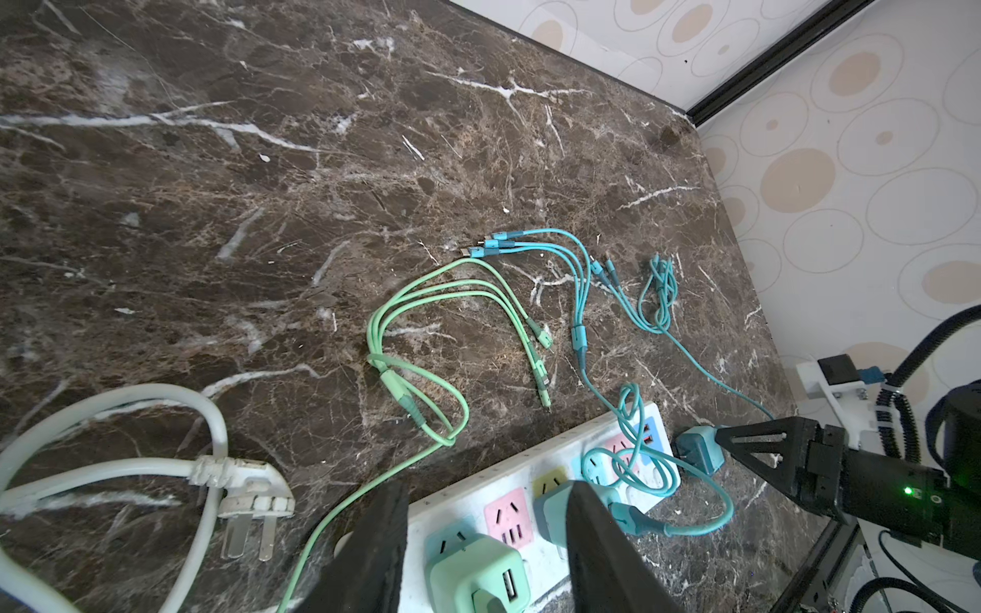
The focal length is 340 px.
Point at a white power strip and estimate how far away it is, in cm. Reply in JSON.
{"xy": [458, 509], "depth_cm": 21.5}
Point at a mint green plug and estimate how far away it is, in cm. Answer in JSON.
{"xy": [478, 578], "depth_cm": 16.6}
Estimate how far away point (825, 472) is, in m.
0.30
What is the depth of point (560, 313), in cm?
35.2
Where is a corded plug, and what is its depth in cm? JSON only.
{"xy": [257, 496], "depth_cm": 16.7}
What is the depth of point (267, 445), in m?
0.20
